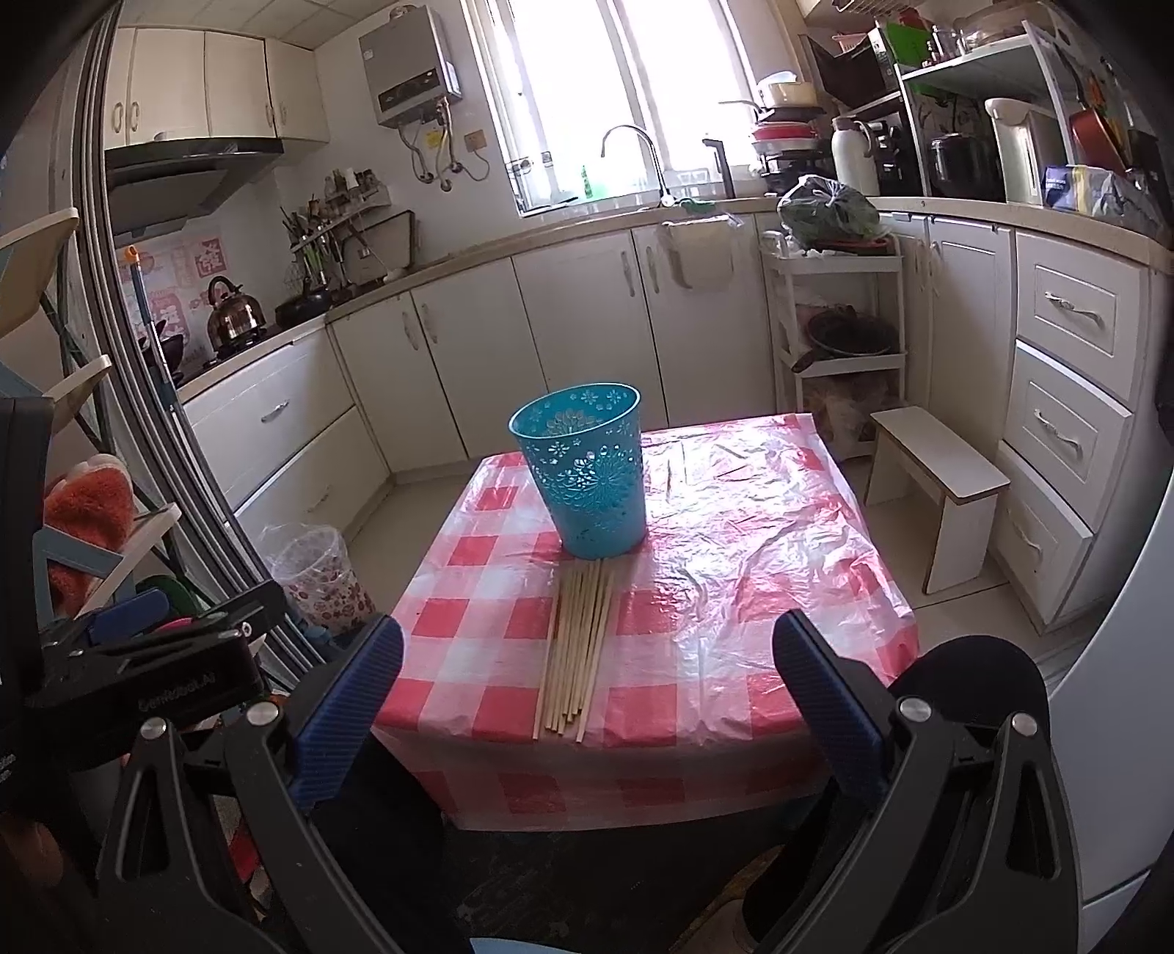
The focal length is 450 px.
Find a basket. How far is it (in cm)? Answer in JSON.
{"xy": [588, 468], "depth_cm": 41.6}
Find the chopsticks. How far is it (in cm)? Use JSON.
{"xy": [577, 645], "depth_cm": 38.7}
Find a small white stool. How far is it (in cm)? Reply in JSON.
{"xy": [939, 477], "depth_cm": 67.0}
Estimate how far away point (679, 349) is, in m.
1.32
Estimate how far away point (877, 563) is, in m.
0.35
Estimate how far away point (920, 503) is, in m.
0.96
